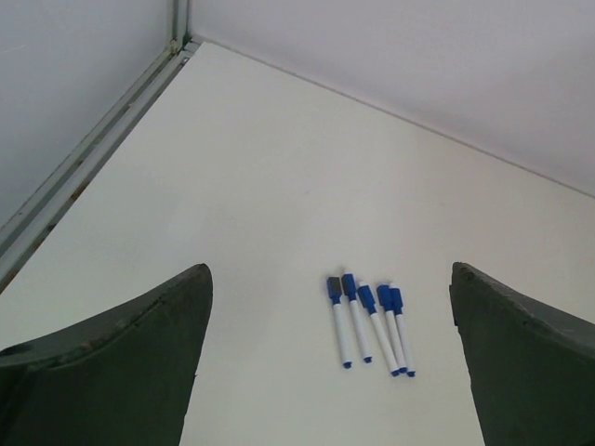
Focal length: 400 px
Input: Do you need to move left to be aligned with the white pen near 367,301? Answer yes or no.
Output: no
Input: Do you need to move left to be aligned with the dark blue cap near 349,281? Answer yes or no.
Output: no
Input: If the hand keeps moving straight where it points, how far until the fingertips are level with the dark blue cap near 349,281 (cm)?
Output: Something like 16.8 centimetres.
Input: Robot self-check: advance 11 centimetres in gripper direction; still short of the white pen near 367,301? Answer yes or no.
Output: yes
